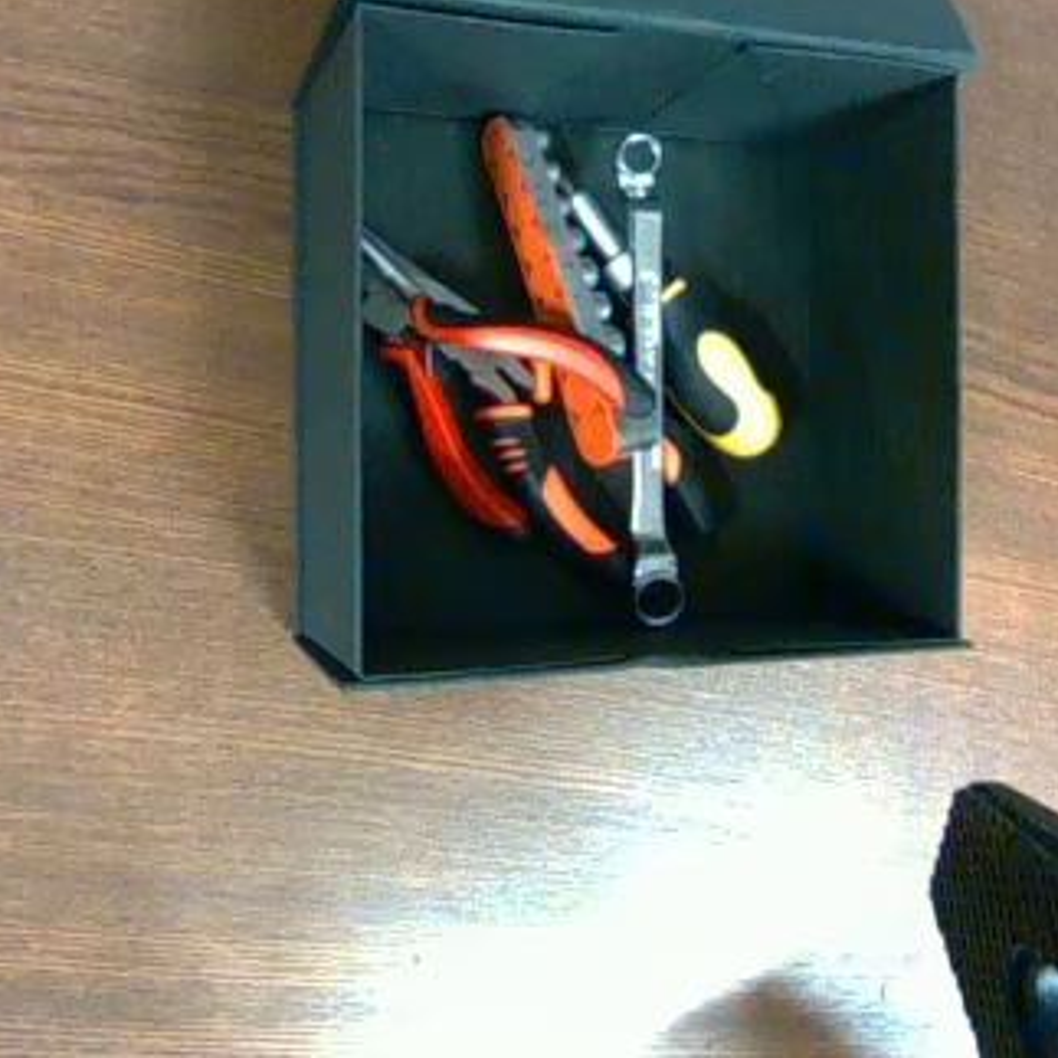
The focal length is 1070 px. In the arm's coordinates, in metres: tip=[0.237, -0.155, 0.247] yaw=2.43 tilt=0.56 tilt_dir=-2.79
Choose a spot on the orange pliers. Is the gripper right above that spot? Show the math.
Orange pliers: pixel (417, 316)
Spot straight below the gripper: (207, 589)
Gap right in the picture ≈ 0.063 m
Gap up in the picture ≈ 0.088 m
Picture right, in the arm's axes = (cos(yaw), sin(yaw)) = (cos(2.43), sin(2.43)) = (-0.757, 0.653)
Picture up, in the arm's axes = (-sin(yaw), cos(yaw)) = (-0.653, -0.757)
Move = gap right × picture right + gap up × picture up = 0.063 × (-0.757, 0.653) + 0.088 × (-0.653, -0.757) = (-0.105, -0.025) m
New position = tip + move = (0.237, -0.155) + (-0.105, -0.025) = (0.132, -0.180) m
Length of the move = √((-0.105)² + (-0.025)²) = 0.108 m
Lined up (within 0.02 m)? 0.108 ≥ 0.02, so no
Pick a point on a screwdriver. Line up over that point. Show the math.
Screwdriver: pixel (722, 401)
Spot straight below the gripper: (207, 589)
Gap right in the picture ≈ 0.169 m
Gap up in the picture ≈ 0.065 m
Picture right, in the arm's axes = (cos(yaw), sin(yaw)) = (cos(2.43), sin(2.43)) = (-0.757, 0.653)
Picture up, in the arm's axes = (-sin(yaw), cos(yaw)) = (-0.653, -0.757)
Move = gap right × picture right + gap up × picture up = 0.169 × (-0.757, 0.653) + 0.065 × (-0.653, -0.757) = (-0.170, 0.061) m
New position = tip + move = (0.237, -0.155) + (-0.170, 0.061) = (0.067, -0.094) m
Length of the move = √((-0.170)² + 0.061²) = 0.181 m
Lined up before moving (within 0.02 m)? 0.181 ≥ 0.02, so no
